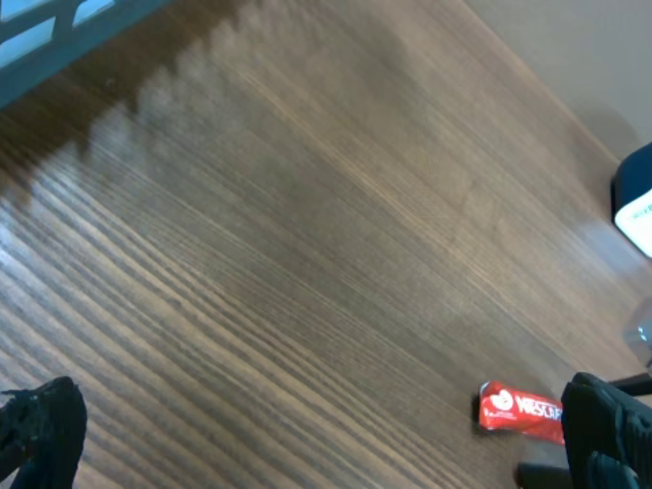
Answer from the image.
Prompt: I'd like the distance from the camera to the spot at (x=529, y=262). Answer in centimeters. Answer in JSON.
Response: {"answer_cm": 36.5}

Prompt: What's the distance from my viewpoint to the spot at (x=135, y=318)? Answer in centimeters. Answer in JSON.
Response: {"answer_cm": 18.7}

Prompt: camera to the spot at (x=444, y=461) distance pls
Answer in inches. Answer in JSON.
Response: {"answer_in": 9.4}

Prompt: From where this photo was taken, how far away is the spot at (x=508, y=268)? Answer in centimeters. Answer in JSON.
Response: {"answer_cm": 34.5}

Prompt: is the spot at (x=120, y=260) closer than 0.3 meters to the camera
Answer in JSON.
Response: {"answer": true}

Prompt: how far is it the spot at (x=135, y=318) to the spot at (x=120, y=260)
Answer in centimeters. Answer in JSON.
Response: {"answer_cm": 2.7}

